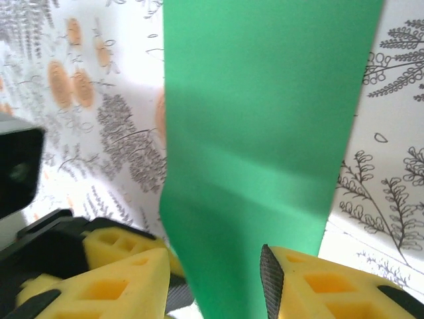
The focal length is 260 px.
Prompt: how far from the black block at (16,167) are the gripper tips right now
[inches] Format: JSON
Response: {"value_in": 3.9}

